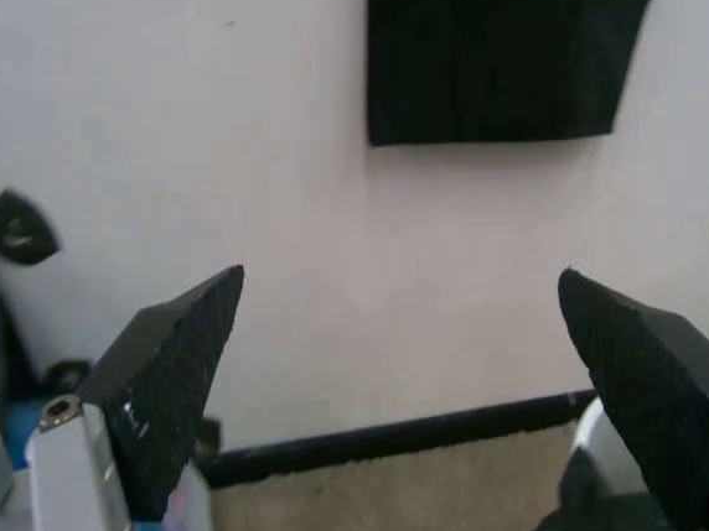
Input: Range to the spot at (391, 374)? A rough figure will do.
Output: about 0.60 meters
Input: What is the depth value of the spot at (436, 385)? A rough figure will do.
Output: about 0.63 meters
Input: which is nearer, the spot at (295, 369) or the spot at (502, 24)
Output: the spot at (502, 24)
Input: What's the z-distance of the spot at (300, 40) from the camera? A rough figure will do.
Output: about 0.41 meters
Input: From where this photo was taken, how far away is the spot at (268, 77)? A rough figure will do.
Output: about 0.41 meters
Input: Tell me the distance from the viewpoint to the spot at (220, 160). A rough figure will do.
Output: about 0.44 meters
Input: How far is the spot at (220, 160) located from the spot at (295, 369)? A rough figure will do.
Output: about 0.24 meters
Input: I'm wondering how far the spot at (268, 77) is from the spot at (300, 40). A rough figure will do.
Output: about 0.04 meters
